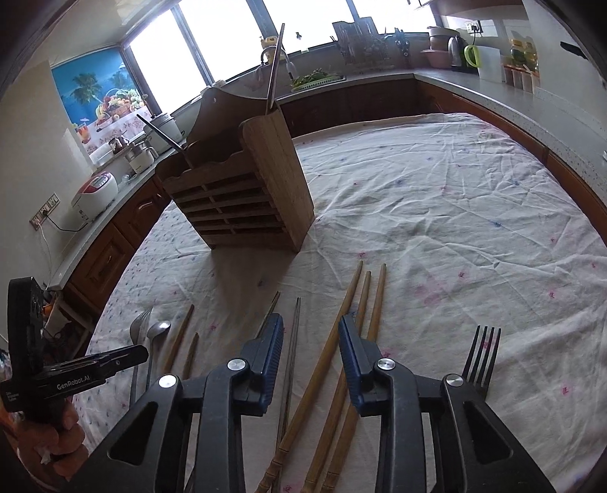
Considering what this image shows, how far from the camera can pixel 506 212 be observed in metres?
0.181

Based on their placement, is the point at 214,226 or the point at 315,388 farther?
the point at 214,226

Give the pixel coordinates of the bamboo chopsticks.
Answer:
(341, 314)

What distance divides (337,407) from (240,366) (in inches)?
3.57

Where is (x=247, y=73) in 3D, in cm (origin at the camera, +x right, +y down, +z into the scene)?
(-45.0, -137.5, 127.1)

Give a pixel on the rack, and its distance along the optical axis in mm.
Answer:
[247, 189], 200 mm

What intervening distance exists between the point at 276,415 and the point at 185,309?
165mm

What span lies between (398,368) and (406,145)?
1.213ft

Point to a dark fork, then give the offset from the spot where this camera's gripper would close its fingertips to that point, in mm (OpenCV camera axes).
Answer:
(482, 352), offset (117, 26, -12)

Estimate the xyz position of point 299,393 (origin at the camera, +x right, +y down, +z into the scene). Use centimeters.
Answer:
(-0.7, 9.3, 14.5)

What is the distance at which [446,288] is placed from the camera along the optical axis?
0.160 m

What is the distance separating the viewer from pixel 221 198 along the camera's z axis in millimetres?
219

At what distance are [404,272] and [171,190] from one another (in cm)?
26.3

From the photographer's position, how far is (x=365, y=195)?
0.887 ft

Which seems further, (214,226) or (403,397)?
(214,226)

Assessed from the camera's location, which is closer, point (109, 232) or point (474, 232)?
point (474, 232)

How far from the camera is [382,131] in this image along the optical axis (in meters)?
0.399

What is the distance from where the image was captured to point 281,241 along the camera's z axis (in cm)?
23.9

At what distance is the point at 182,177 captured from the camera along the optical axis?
209mm

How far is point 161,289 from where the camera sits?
0.920 ft
